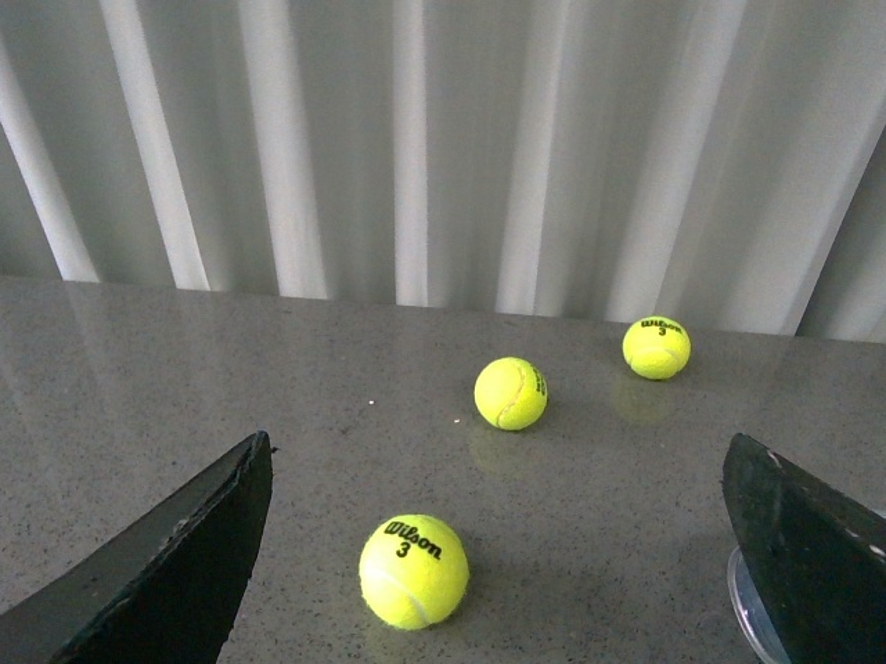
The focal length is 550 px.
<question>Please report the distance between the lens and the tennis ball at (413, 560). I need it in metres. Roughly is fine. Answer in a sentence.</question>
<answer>In camera coordinates, the tennis ball at (413, 560) has a depth of 0.33 metres.</answer>
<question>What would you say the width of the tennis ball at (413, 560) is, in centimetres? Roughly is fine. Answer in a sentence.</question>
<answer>The width across the tennis ball at (413, 560) works out to 7 centimetres.</answer>
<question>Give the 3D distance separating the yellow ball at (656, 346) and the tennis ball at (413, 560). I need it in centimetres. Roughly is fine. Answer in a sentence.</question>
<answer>The estimated distance from the tennis ball at (413, 560) to the yellow ball at (656, 346) is 37 centimetres.</answer>
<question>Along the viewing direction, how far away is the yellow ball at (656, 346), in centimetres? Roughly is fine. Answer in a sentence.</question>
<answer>The yellow ball at (656, 346) lies at roughly 58 centimetres from the camera.</answer>
